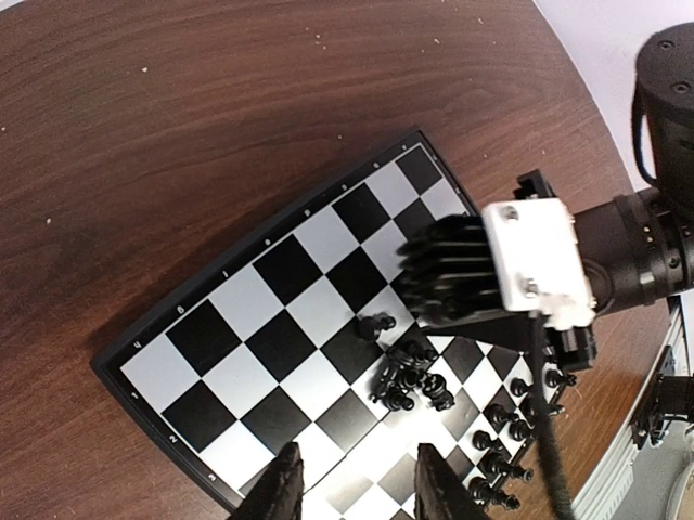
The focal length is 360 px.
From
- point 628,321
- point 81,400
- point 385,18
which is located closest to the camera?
point 81,400

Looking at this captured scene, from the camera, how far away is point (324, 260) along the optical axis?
0.22 meters

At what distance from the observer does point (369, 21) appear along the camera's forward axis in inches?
11.43

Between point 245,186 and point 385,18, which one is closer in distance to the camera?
point 245,186

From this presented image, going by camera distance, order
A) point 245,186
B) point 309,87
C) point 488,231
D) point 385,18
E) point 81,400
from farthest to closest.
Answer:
point 385,18, point 309,87, point 245,186, point 81,400, point 488,231

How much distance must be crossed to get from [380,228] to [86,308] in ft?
0.63

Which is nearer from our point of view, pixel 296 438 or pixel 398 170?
pixel 296 438

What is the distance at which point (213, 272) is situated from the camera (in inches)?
7.59

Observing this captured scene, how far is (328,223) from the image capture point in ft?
0.74

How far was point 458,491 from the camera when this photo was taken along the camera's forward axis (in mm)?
67

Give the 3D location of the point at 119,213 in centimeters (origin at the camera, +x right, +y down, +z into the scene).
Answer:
(-14.4, -3.4, 18.8)

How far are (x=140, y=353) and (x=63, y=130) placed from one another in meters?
0.16

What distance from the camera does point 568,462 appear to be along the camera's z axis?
325 mm

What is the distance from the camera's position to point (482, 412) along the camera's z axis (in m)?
0.26

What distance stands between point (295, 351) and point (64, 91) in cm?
23.9

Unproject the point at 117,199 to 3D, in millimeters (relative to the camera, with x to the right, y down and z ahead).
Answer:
(-146, -43, 188)

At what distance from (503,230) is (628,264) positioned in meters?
0.08

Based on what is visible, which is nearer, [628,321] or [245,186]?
[245,186]

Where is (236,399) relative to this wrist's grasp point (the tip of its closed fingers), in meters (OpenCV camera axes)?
(-0.068, 0.019, 0.095)

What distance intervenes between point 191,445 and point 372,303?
0.14m

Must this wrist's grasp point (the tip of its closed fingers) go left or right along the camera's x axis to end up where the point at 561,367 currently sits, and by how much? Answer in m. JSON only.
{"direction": "right", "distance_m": 0.094}

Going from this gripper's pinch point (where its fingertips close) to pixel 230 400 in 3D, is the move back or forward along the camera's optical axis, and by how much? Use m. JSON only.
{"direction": "forward", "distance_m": 0.094}

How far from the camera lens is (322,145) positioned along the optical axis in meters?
0.25

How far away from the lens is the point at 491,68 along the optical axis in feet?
1.17

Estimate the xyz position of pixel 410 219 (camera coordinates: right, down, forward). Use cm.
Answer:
(3.7, -3.6, 25.3)

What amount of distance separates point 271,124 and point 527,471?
314 mm

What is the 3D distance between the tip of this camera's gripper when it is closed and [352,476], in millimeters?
140
